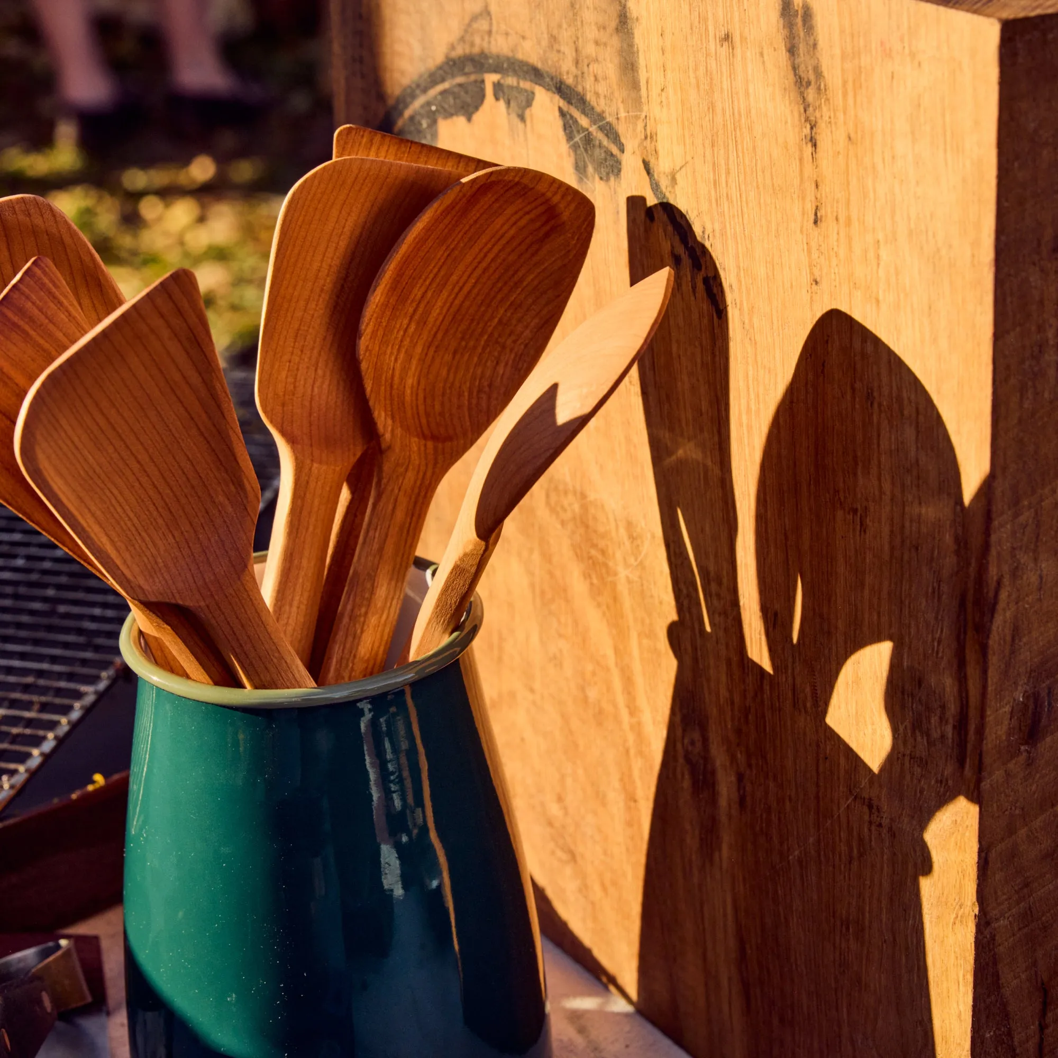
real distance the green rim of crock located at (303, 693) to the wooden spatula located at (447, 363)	12.6cm.
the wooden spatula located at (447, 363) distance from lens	66.3cm.
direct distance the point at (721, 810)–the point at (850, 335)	20.4cm.
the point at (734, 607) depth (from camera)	69.1cm.
